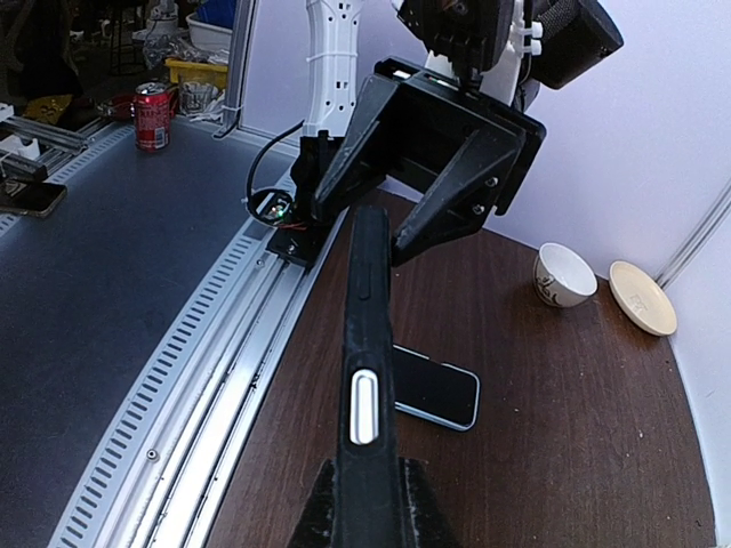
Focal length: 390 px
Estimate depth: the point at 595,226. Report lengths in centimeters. 70.9 centimeters.
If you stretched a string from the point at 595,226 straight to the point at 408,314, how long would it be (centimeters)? 48.9 centimeters.
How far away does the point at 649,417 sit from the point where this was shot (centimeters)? 47.6 centimeters.
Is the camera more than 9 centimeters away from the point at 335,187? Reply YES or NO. YES.
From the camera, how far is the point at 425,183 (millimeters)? 221 millimeters.
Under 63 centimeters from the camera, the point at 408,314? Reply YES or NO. YES.
